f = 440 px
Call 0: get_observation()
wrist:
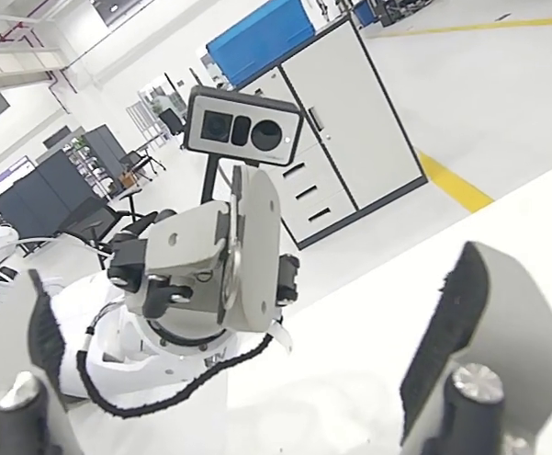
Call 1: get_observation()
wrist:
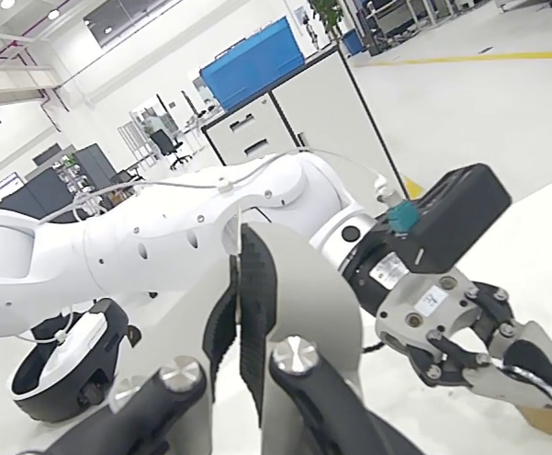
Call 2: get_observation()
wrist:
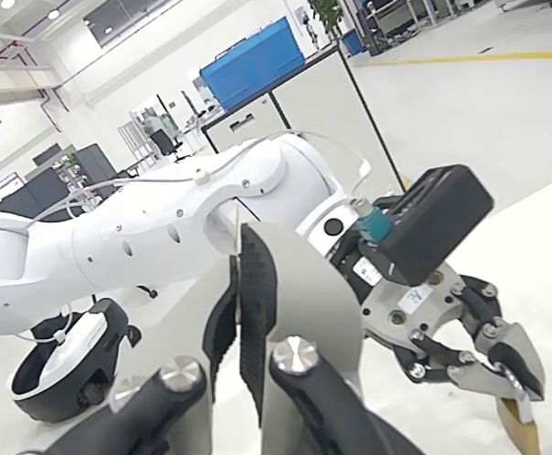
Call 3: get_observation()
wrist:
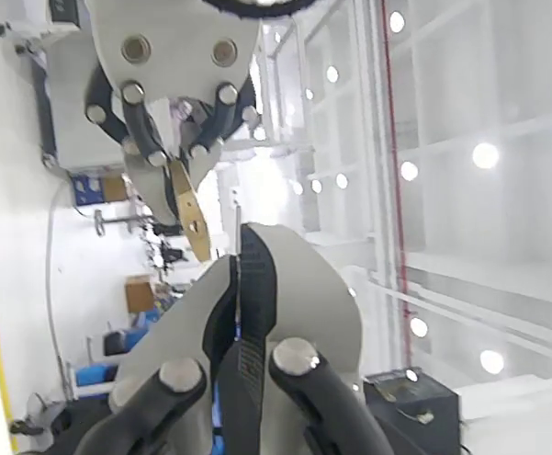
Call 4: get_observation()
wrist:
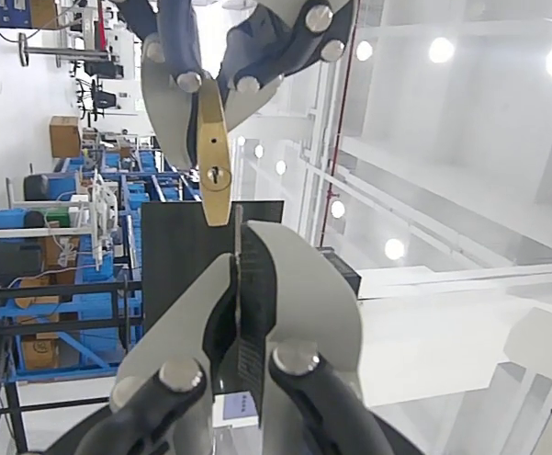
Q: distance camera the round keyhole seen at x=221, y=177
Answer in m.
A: 0.17 m
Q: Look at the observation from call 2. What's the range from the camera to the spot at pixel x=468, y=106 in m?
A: 3.28 m
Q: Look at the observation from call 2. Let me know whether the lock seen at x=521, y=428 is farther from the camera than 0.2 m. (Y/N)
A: Y
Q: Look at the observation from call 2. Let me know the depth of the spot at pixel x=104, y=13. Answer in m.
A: 6.28 m
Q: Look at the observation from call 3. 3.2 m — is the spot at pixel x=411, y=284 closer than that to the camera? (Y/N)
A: N
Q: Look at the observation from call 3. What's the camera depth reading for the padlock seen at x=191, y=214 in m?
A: 0.23 m
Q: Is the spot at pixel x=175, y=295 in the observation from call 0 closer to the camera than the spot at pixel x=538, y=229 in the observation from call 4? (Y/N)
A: Y
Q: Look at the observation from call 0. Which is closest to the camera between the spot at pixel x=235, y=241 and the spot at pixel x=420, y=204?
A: the spot at pixel x=235, y=241
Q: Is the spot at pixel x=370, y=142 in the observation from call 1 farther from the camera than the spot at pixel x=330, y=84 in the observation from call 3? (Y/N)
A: N
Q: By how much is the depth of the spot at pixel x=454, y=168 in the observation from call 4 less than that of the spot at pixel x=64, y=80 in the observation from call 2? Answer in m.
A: 2.00 m
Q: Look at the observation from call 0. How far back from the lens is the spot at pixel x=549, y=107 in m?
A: 2.35 m
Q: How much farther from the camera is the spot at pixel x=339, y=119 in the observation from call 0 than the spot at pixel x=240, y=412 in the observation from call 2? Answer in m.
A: 1.69 m
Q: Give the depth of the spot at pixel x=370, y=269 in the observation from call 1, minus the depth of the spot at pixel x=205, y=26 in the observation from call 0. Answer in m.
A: -5.92 m
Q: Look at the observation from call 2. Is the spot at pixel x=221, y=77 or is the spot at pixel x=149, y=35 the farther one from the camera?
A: the spot at pixel x=149, y=35
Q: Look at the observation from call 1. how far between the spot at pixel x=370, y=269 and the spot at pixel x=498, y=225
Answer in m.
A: 0.30 m
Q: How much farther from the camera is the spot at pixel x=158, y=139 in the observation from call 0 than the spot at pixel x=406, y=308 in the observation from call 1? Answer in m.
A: 5.74 m
